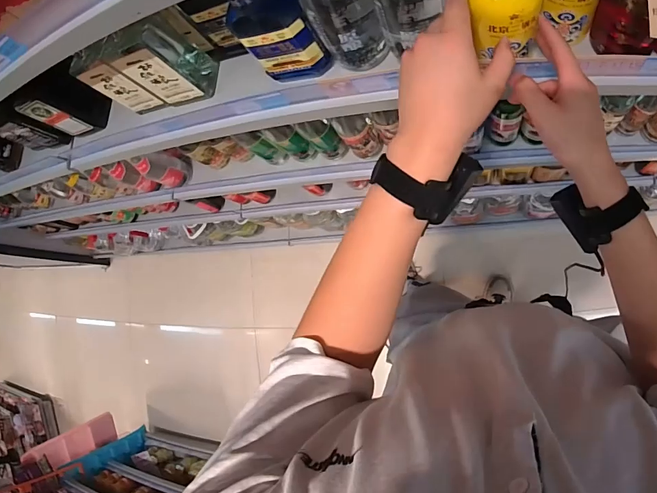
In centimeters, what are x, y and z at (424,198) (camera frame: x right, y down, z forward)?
(7.7, -3.9, 33.3)

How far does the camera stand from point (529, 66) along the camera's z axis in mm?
385

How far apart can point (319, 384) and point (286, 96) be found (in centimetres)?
32.9

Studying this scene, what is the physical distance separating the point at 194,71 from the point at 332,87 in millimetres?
221

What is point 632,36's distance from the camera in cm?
31.6

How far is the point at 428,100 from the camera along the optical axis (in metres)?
0.311

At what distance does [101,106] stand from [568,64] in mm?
680

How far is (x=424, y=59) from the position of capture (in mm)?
305

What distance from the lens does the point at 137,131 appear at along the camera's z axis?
0.571m

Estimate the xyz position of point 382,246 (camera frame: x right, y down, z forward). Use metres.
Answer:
(0.045, 0.000, 0.346)

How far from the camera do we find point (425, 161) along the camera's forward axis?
320mm

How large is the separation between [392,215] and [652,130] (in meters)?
0.641

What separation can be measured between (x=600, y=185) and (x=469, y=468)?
253mm

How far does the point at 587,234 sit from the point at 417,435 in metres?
0.249

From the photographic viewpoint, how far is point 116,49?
1.403 ft

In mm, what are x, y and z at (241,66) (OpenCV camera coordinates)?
(-133, -245, 546)

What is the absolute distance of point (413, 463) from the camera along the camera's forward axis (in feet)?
0.680

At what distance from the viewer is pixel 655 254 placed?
277 mm
